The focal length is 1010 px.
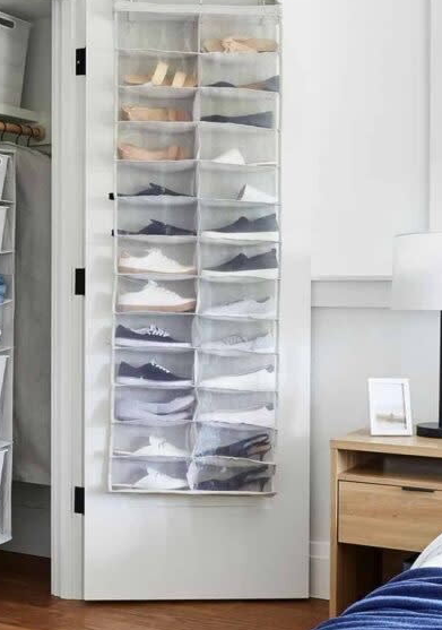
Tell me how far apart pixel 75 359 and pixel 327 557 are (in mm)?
1199

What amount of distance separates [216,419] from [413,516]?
0.84 metres

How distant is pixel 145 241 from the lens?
3723 millimetres

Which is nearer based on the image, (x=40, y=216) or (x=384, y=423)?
(x=384, y=423)

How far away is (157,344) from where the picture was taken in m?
3.71

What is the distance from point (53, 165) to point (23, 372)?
99 cm

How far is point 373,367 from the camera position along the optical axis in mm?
3792

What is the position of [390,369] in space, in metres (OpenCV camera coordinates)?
(0.63, 0.20, 3.77)

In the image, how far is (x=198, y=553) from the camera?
375 centimetres

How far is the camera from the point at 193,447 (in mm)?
3706

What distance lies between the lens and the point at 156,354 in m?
3.74

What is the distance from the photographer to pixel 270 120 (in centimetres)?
372

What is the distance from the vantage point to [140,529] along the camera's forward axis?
374 cm

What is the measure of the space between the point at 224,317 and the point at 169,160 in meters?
0.61

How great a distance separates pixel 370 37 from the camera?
3.79 metres

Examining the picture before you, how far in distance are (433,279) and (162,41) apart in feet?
4.49

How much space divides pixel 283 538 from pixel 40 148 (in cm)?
197

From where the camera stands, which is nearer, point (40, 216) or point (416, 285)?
point (416, 285)

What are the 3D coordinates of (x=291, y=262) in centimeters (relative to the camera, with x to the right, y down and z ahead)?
(26, -20, 380)

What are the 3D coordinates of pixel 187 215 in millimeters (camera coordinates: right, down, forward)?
(-126, -368, 3736)
